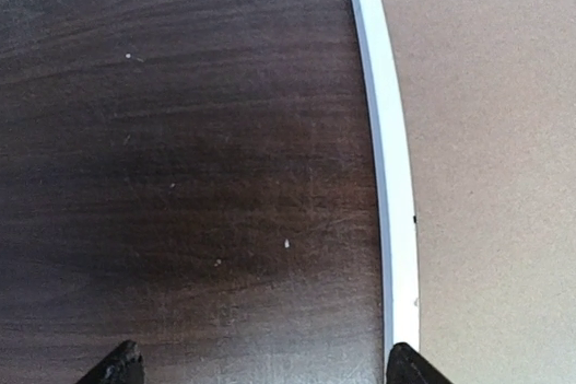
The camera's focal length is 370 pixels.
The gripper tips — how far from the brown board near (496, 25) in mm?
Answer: 218
